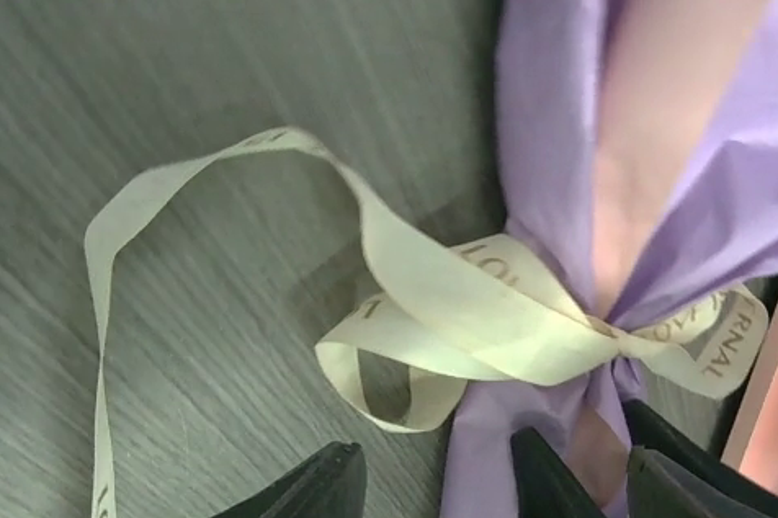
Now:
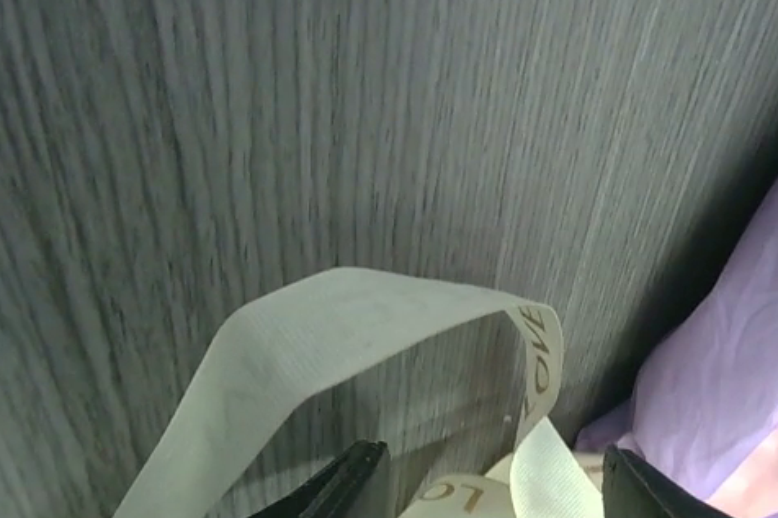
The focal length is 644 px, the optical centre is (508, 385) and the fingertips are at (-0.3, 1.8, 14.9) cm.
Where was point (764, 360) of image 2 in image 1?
[552, 87]
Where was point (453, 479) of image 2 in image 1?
[362, 304]
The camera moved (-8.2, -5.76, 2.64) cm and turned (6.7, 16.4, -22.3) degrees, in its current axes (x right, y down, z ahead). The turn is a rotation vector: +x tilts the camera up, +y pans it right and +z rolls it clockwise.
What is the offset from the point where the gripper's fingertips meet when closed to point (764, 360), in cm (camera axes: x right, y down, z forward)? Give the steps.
In image 1: (552, 87)
Lens distortion: small
Without the rotation = (552, 87) rotated by (-6.7, -16.4, 22.3) degrees = (464, 175)
Shift in x = 464 - 764 = -300 px
Pixels from centre = 464 - 508 = -44 px
Depth = (focal length * move right - pixels from centre * move ahead) / shift = (644 * (-8.2) - (-44) * 2.64) / (-300) = (-5280.8 - (-116.16)) / (-300) = -5164.64 / (-300) = 17.2 cm
Right of the camera = (x - centre x) * depth / focal length = (764 - 508) * 17.2 / 644 = 6.8 cm
Down from the camera = (y - centre y) * depth / focal length = (360 - 385) * 17.2 / 644 = -0.7 cm
Offset = (right, down, depth) - fingertips = (6.8, -0.7, 17.2) - (-0.3, 1.8, 14.9) = (7.1, -2.5, 2.3) cm
Between the fingers? no
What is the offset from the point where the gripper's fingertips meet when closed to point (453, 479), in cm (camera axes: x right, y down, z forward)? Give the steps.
In image 1: (362, 304)
Lens distortion: small
Without the rotation = (362, 304) rotated by (-6.7, -16.4, 22.3) degrees = (190, 282)
Shift in x = 190 - 453 = -263 px
Pixels from centre = 190 - 508 = -318 px
Depth = (focal length * move right - pixels from centre * move ahead) / shift = (644 * (-8.2) - (-318) * 2.64) / (-263) = (-5280.8 - (-839.52)) / (-263) = -4441.28 / (-263) = 16.9 cm
Right of the camera = (x - centre x) * depth / focal length = (453 - 508) * 16.9 / 644 = -1.4 cm
Down from the camera = (y - centre y) * depth / focal length = (479 - 385) * 16.9 / 644 = 2.5 cm
Offset = (right, down, depth) - fingertips = (-1.4, 2.5, 16.9) - (-0.3, 1.8, 14.9) = (-1.1, 0.7, 2.0) cm
Between the fingers? no
